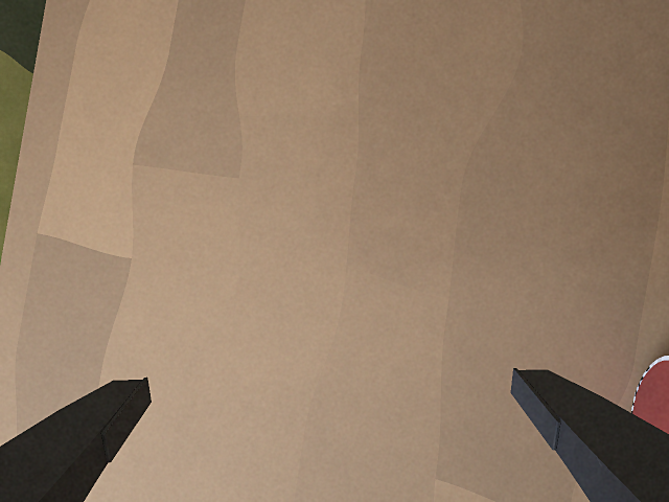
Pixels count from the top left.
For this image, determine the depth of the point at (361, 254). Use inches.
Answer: 6.5 in
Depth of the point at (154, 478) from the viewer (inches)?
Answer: 7.3 in
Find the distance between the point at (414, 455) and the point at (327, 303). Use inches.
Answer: 2.6 in
